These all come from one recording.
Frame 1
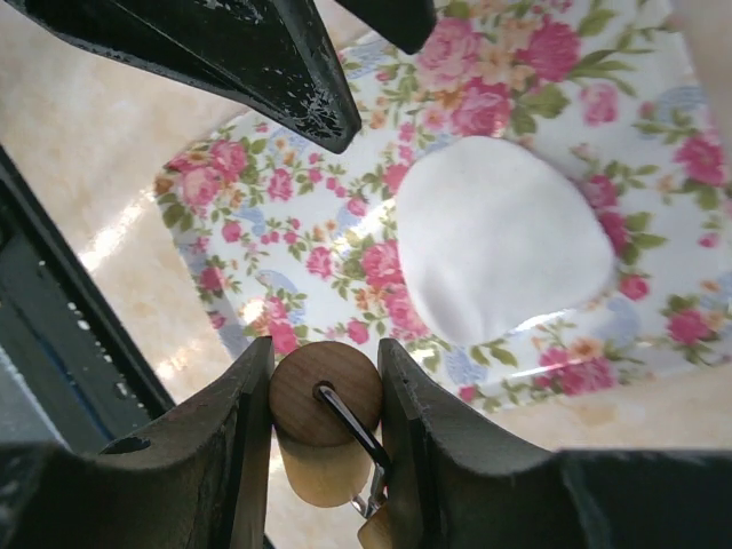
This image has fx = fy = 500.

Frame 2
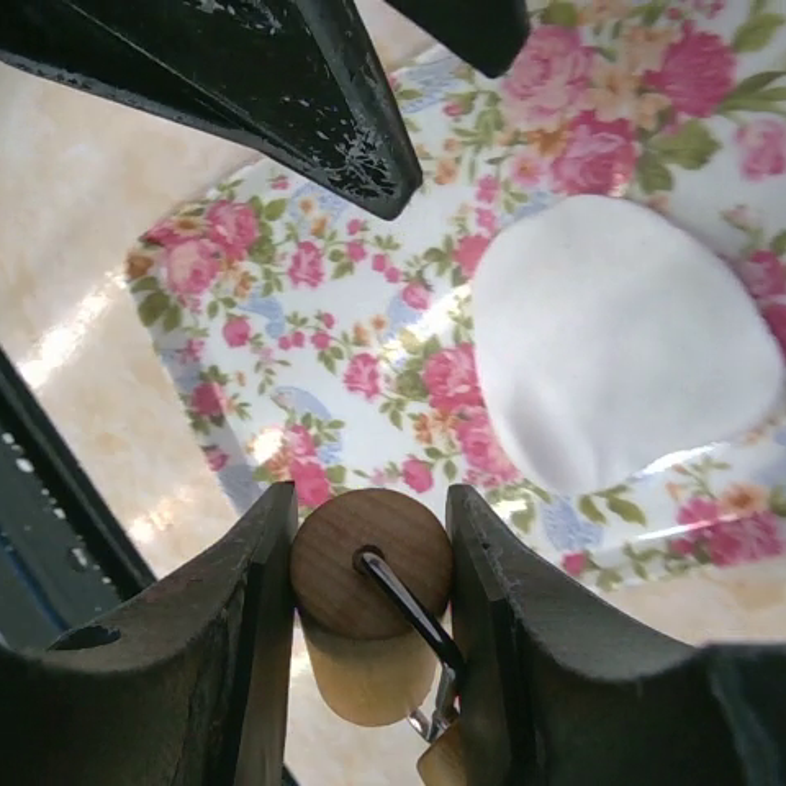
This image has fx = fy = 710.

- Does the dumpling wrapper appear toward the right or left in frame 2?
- Right.
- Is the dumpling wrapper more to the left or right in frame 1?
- Right.
